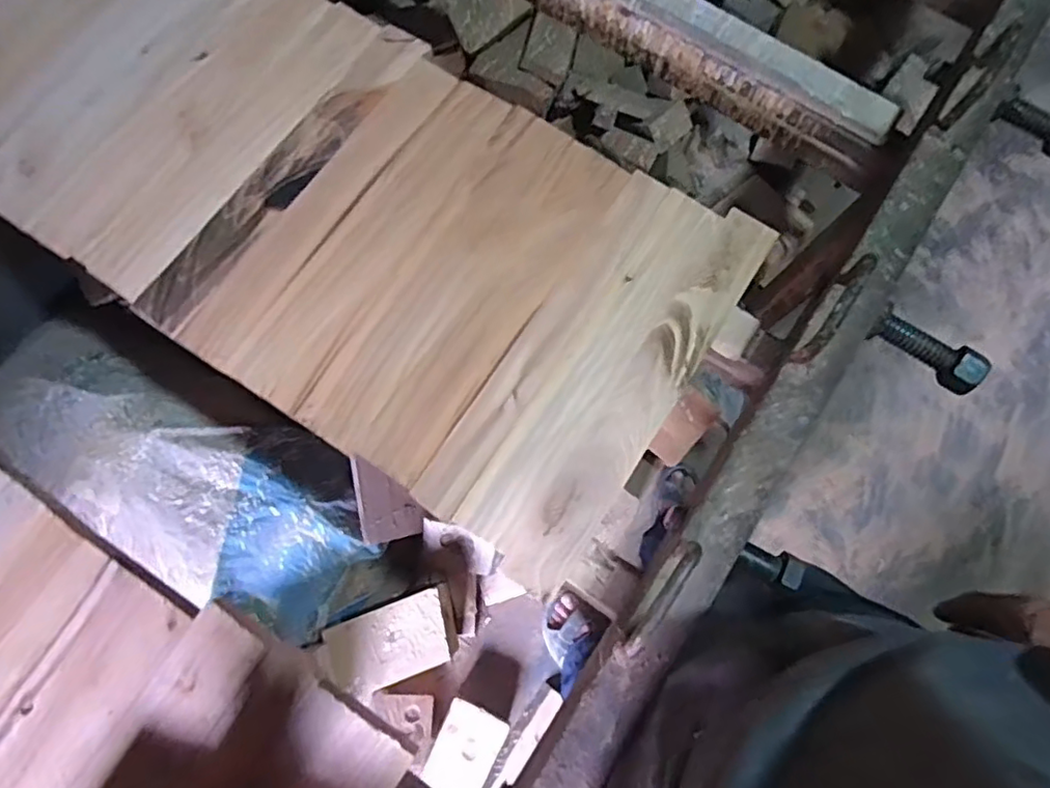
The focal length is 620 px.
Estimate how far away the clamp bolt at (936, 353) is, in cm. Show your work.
Opposite edges: (880, 318), (981, 383)
Actual size ~ 13.2 cm
Size in the image = sqrt((981 - 880)**2 + (383 - 318)**2) = 120 px
Depth = focal length * actual size / size in the image = 620 * 13.2 / 120 = 68.2 cm
